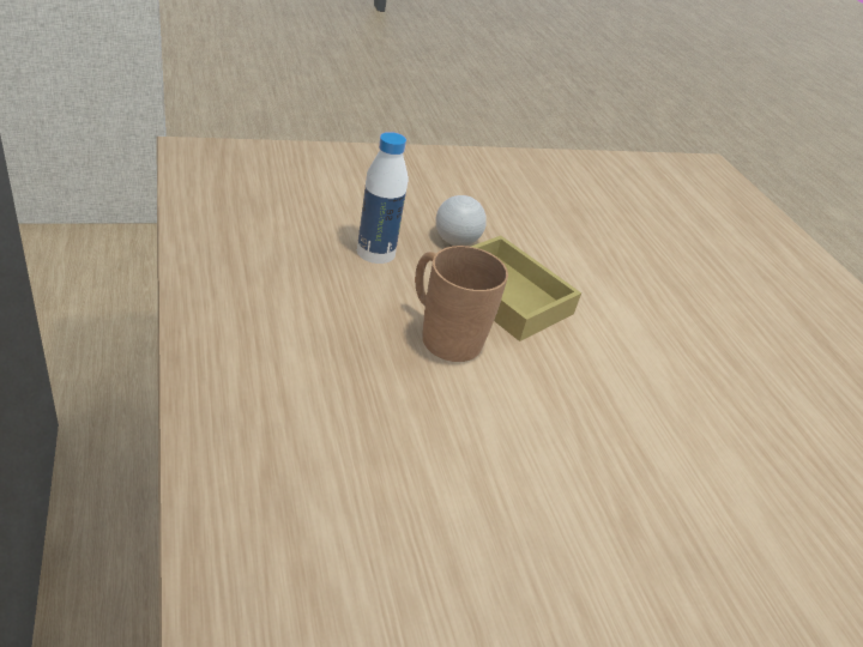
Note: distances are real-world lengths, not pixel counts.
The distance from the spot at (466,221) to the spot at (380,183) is 13.8 cm.
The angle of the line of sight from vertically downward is 51°.
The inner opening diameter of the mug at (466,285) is 7.6 cm.
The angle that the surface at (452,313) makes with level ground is 88°.
